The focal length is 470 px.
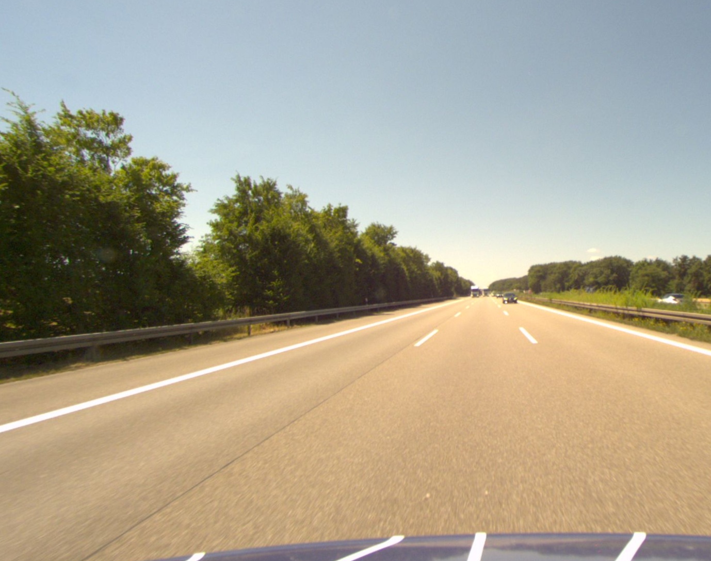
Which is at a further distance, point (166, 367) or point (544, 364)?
point (166, 367)

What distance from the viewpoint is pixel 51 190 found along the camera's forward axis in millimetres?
16061

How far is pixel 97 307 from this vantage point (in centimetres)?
1747

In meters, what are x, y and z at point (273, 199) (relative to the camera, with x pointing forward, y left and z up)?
(31.46, 4.51, 4.91)

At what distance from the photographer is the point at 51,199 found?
16179mm

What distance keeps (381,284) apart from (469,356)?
38369mm

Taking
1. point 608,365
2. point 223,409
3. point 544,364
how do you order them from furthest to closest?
point 544,364 > point 608,365 > point 223,409

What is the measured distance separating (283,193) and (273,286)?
660 centimetres

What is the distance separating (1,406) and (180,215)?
1230 cm

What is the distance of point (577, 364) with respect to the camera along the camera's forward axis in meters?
9.32

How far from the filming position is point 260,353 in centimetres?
1529

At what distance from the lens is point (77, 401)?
9.42 metres

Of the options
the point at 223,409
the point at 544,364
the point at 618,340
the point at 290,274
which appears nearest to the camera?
the point at 223,409

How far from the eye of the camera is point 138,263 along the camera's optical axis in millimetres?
18938

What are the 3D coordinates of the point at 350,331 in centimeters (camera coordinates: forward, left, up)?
(2175, -1, -231)

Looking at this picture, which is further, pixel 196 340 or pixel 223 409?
pixel 196 340

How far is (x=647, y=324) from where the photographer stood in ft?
50.5

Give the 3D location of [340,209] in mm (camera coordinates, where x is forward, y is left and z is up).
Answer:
(40492, 682, 5760)

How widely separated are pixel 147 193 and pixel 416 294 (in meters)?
54.4

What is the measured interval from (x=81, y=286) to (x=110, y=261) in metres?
1.60

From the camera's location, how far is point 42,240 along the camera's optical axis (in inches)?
624

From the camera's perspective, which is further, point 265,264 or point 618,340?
point 265,264

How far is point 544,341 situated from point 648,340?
3.19 meters
